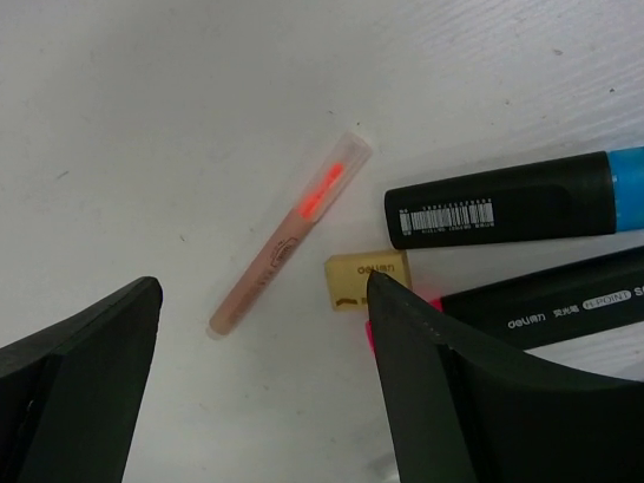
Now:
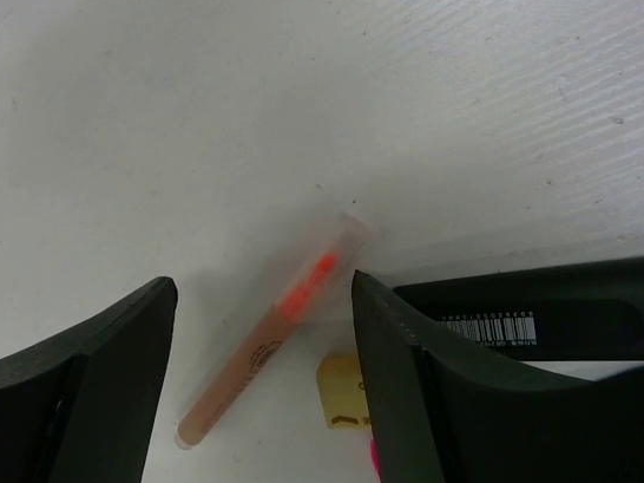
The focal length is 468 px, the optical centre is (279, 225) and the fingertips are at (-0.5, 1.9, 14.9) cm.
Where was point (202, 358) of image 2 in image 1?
[231, 263]
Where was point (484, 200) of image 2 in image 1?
[458, 118]
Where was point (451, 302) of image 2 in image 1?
[430, 196]
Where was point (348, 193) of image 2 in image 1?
[353, 116]
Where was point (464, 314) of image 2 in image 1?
[439, 204]
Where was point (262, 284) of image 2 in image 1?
[283, 193]
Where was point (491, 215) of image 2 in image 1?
[463, 130]
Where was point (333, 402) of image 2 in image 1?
[337, 286]
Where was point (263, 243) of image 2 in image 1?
[285, 160]
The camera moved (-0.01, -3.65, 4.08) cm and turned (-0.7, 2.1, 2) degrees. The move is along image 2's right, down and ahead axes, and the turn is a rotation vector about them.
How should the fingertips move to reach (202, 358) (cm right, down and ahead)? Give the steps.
Match in image 1: (231, 263)
Lens distortion: small
Corrected for the turn = (231, 263) rotated by (0.7, -2.1, -2) degrees = (215, 259)
Shift in y = 259 - 358 = -99 px
Pixels from centre = 259 - 225 = 34 px
Depth = (focal length × move down - pixels from centre × move ahead) / shift = (468 × (-3.65) - 34 × 4.08) / (-99) = (-1708.2 - 138.72) / (-99) = -1846.92 / (-99) = 18.7 cm
Right of the camera = (x - centre x) × depth / focal length = (202 - 279) × 18.7 / 468 = -3.1 cm
Down from the camera = (y - centre y) × depth / focal length = (358 - 225) × 18.7 / 468 = 5.3 cm
Offset = (right, down, depth) - fingertips = (-3.1, 5.3, 18.7) - (-0.5, 1.9, 14.9) = (-2.6, 3.4, 3.8) cm
Between the fingers? no
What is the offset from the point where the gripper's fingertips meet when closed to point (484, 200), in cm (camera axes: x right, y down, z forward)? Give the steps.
Match in image 1: (458, 118)
Lens distortion: small
Corrected for the turn = (458, 118) rotated by (0.7, -2.1, -2) degrees = (435, 108)
Shift in y = 108 - 200 = -92 px
Pixels from centre = 108 - 225 = -117 px
Depth = (focal length × move down - pixels from centre × move ahead) / shift = (468 × (-3.65) - (-117) × 4.08) / (-92) = (-1708.2 - (-477.36)) / (-92) = -1230.84 / (-92) = 13.4 cm
Right of the camera = (x - centre x) × depth / focal length = (484 - 279) × 13.4 / 468 = 5.9 cm
Down from the camera = (y - centre y) × depth / focal length = (200 - 225) × 13.4 / 468 = -0.7 cm
Offset = (right, down, depth) - fingertips = (5.9, -0.7, 13.4) - (-0.5, 1.9, 14.9) = (6.4, -2.6, -1.5) cm
Between the fingers? no
